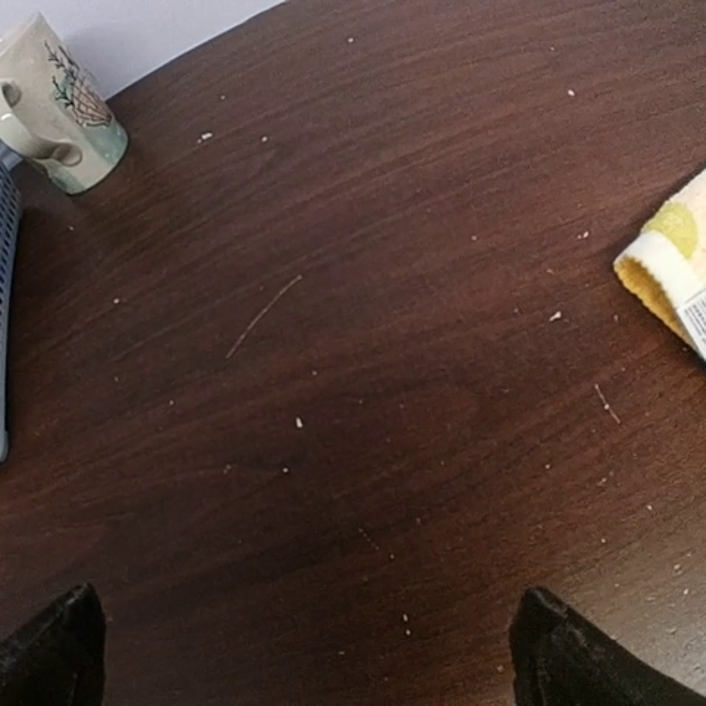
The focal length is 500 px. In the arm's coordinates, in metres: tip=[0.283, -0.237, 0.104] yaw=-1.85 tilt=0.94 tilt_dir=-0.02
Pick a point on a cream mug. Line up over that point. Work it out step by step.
Cream mug: at (27, 87)
Going straight down, the gripper lands at: (386, 613)
Offset right in the picture ~ -0.199 m
Offset up in the picture ~ 0.298 m
Picture right, in the arm's axes = (cos(yaw), sin(yaw)) = (cos(-1.85), sin(-1.85)) = (-0.276, -0.961)
Picture up, in the arm's axes = (-sin(yaw), cos(yaw)) = (0.961, -0.276)
Move = offset right * picture right + offset up * picture up = -0.199 * (-0.276, -0.961) + 0.298 * (0.961, -0.276) = (0.341, 0.109) m
Goal = tip + move = (0.283, -0.237) + (0.341, 0.109) = (0.624, -0.128) m
Length of the move = sqrt(0.341**2 + 0.109**2) = 0.358 m
Lined up to begin with (within 0.02 m)? 0.358 >= 0.02, so no
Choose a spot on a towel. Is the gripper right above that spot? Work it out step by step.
Towel: at (690, 265)
Going straight down, the gripper lands at: (386, 613)
Offset right in the picture ~ 0.145 m
Offset up in the picture ~ 0.116 m
Picture right, in the arm's axes = (cos(yaw), sin(yaw)) = (cos(-1.85), sin(-1.85)) = (-0.276, -0.961)
Picture up, in the arm's axes = (-sin(yaw), cos(yaw)) = (0.961, -0.276)
Move = offset right * picture right + offset up * picture up = 0.145 * (-0.276, -0.961) + 0.116 * (0.961, -0.276) = (0.071, -0.171) m
Goal = tip + move = (0.283, -0.237) + (0.071, -0.171) = (0.354, -0.408) m
Length of the move = sqrt(0.071**2 + (-0.171)**2) = 0.185 m
Lined up (within 0.02 m)? 0.185 >= 0.02, so no
